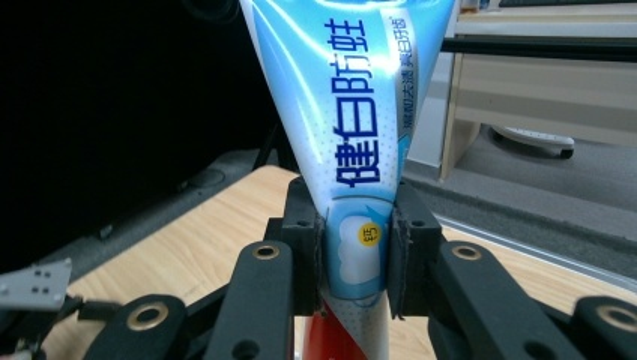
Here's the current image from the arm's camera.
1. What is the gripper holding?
A blue and white tube with Chinese text
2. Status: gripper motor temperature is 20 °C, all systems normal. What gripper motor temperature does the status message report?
20 °C
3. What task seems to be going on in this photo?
Gripping and handling an item
4. the depth at the spot at pixel 349,20? Reply in plain English.
In this image, the depth of the spot at pixel 349,20 is roughly 83 mm.
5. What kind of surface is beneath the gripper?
It is a light wood-grain tabletop.
